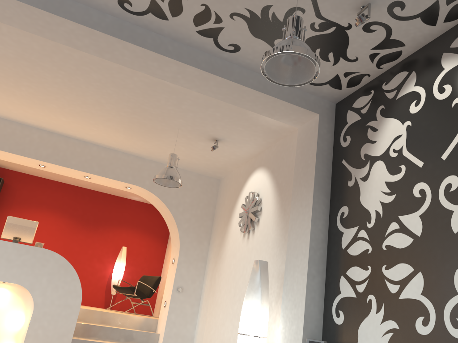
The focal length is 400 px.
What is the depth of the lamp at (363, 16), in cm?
297.0
